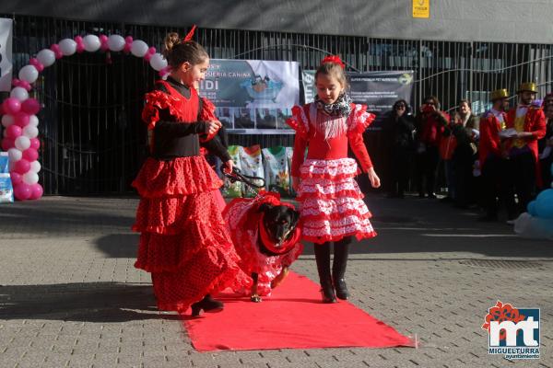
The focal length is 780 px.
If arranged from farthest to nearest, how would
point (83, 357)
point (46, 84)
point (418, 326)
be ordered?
1. point (46, 84)
2. point (418, 326)
3. point (83, 357)

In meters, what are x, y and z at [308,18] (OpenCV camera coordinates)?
(0.66, -3.42, 16.11)

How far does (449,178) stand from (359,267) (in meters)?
7.43

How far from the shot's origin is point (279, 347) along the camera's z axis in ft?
15.4

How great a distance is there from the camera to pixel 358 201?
241 inches

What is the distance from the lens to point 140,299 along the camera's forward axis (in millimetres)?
6148

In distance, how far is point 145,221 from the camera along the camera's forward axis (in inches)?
219

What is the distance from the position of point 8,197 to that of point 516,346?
35.8 ft

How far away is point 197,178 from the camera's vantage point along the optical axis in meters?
5.57

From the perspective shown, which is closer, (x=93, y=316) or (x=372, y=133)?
(x=93, y=316)

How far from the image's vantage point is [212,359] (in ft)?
14.5

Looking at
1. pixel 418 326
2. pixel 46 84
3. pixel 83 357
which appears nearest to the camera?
pixel 83 357

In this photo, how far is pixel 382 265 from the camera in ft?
26.3

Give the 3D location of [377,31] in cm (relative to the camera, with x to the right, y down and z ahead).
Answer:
(215, -325, 1661)

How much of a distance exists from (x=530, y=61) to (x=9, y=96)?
11218 millimetres

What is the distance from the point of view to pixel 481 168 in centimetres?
1238

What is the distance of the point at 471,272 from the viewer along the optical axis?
755 cm

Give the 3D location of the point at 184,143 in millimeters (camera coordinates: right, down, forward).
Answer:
(-659, -295, 5605)

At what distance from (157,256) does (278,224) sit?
2.96 ft

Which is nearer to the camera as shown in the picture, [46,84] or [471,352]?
[471,352]

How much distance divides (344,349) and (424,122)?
36.8 ft

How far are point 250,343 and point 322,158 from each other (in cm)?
191
